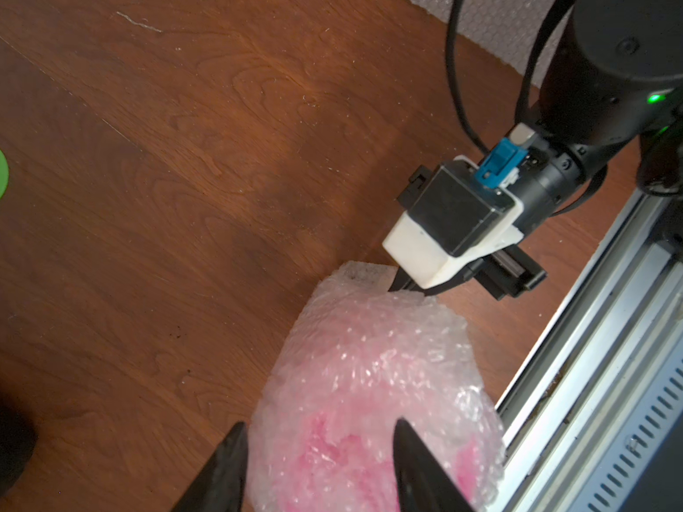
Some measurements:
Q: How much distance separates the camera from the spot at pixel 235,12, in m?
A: 0.308m
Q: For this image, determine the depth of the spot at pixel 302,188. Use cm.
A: 30.1cm
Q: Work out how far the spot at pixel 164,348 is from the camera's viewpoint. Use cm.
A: 28.2cm
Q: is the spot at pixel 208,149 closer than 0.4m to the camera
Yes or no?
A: Yes
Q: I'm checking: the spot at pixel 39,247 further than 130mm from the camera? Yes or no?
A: Yes
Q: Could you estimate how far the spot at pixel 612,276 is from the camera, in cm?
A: 31.8cm
